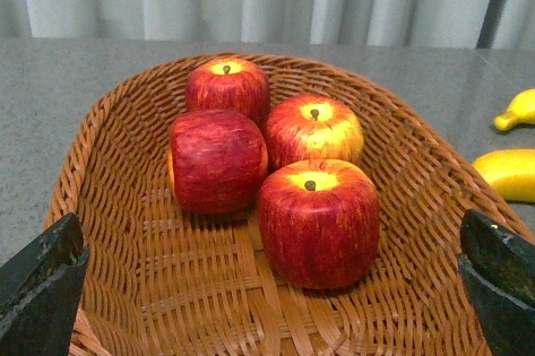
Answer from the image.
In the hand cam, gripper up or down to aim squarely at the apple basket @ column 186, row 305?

Down.

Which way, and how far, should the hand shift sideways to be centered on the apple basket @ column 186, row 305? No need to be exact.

Left: 0.03m.

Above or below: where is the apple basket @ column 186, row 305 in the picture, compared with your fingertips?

Below.

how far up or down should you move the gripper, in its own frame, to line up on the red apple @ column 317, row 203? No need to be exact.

Down: 0.08m.

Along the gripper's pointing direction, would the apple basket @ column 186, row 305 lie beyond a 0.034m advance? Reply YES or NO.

YES.

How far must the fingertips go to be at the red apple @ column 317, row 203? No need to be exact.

0.14m.

